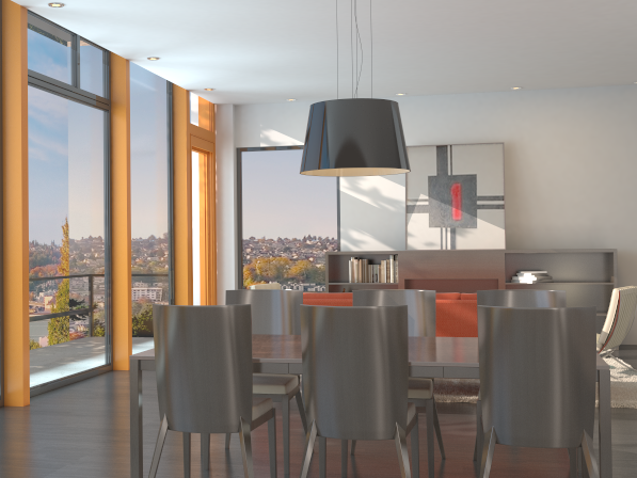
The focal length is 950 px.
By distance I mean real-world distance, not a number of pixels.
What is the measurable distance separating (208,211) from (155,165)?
1.76 meters

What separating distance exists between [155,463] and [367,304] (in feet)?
5.79

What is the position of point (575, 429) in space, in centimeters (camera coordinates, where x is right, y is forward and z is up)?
(105, 400, -78)

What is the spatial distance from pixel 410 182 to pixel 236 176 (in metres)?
2.35

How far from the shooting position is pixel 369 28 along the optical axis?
331 inches

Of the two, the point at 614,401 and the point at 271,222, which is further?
the point at 271,222

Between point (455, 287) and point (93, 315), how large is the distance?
4564mm

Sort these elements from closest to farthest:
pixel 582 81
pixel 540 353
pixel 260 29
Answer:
1. pixel 540 353
2. pixel 260 29
3. pixel 582 81

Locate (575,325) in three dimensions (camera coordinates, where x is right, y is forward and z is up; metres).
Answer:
(1.03, 3.94, -0.35)

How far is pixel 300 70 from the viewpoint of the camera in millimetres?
10344

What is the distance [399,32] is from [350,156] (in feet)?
14.1

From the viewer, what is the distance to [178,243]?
1135cm

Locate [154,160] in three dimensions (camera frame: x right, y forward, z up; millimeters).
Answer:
(-1892, 10782, 905)

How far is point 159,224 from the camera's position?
10.9 metres

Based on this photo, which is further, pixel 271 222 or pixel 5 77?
pixel 271 222

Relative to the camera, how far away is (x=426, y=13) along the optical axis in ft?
26.0

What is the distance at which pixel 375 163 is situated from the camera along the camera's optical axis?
4.62 m

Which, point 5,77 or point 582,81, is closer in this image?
point 5,77

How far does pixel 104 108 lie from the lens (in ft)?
30.4

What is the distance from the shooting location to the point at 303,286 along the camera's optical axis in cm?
1262

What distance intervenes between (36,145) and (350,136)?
13.6 feet

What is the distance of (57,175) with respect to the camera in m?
8.28

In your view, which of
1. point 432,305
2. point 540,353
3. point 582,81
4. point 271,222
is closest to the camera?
point 540,353
